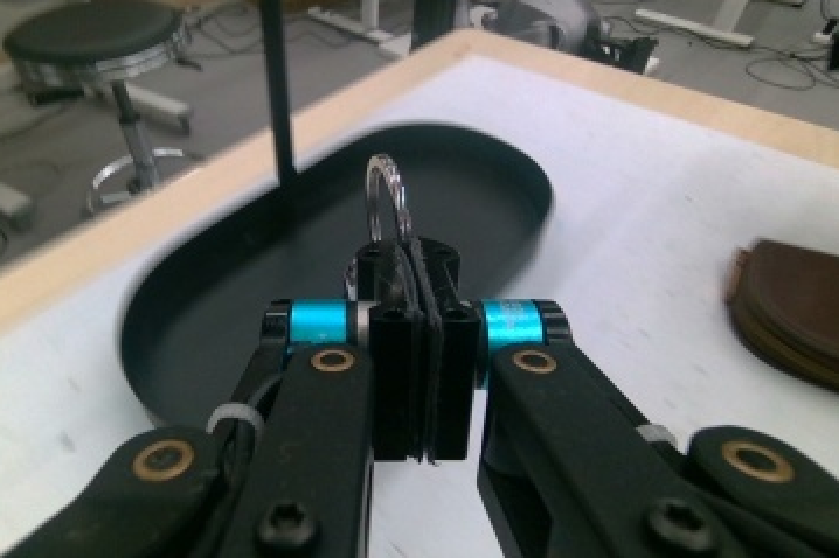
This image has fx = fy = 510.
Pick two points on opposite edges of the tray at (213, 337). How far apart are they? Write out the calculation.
Actual span ≈ 28.7 cm
Opposite edges: (120, 352), (538, 169)
Span in the image = √((538 − 120)² + (352 − 169)²) = 456 px
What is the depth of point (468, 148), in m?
0.385
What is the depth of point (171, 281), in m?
0.296
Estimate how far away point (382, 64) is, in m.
2.046
